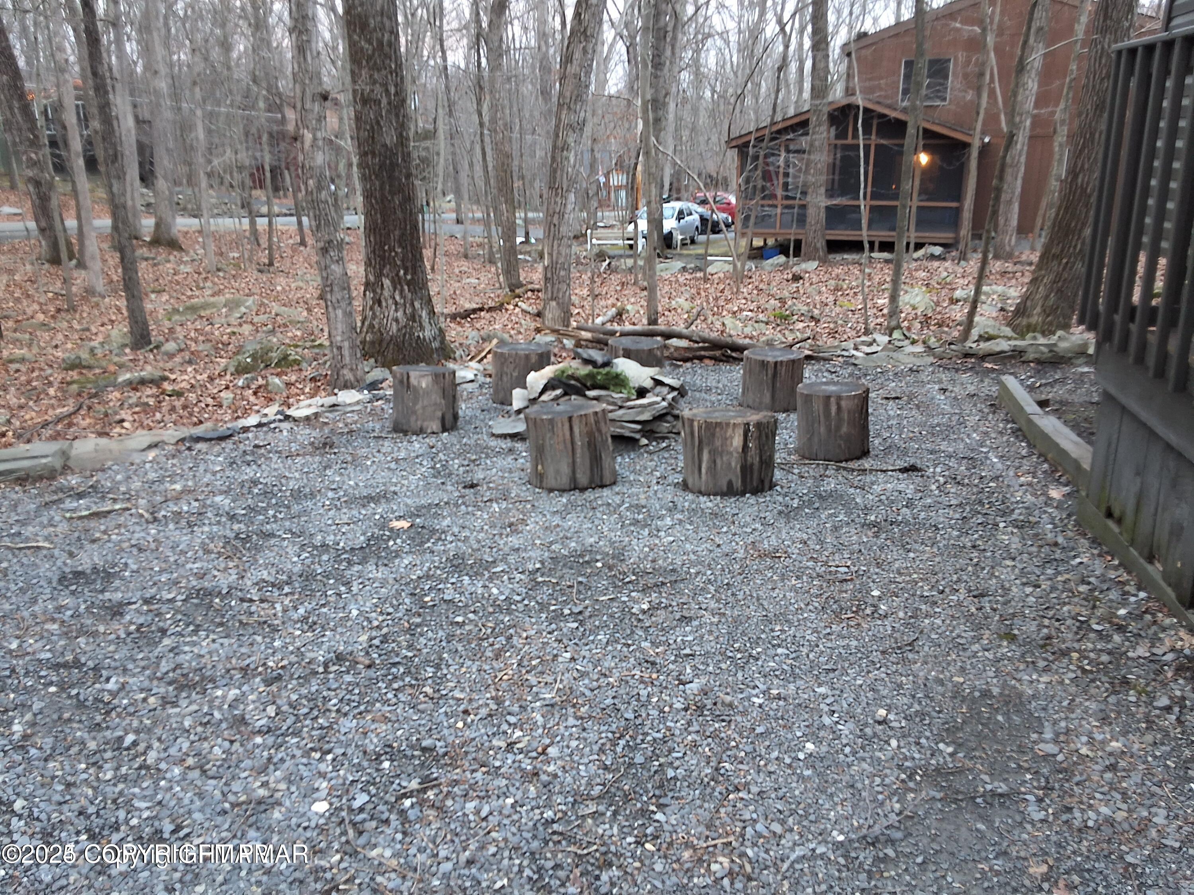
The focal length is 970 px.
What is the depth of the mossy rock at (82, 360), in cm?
841.2
